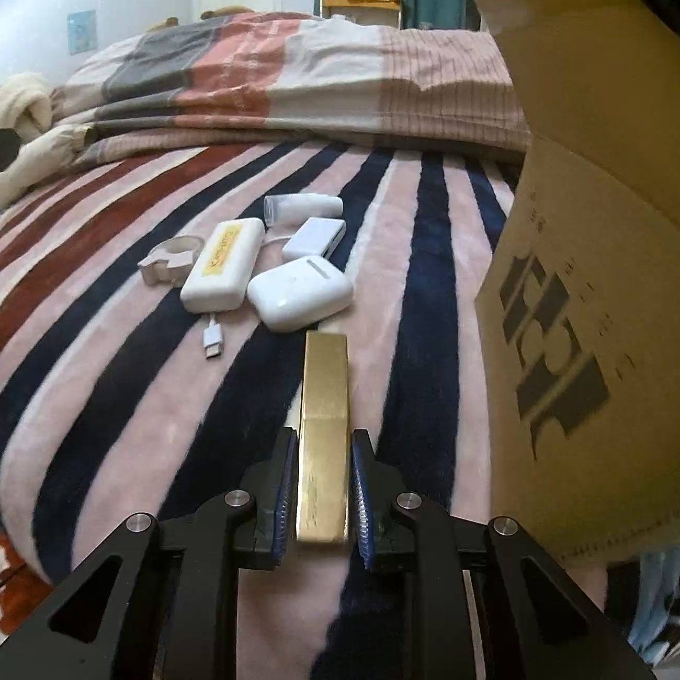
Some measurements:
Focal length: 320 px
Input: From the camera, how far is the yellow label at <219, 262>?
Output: Approximately 17.1 centimetres
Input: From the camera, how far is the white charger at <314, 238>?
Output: Approximately 20.2 centimetres
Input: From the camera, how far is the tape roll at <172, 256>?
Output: Approximately 17.9 centimetres
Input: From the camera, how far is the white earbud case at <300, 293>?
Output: Approximately 15.7 centimetres
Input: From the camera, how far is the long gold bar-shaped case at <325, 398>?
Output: Approximately 12.4 centimetres
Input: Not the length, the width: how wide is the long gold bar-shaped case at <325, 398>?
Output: Approximately 1.9 centimetres
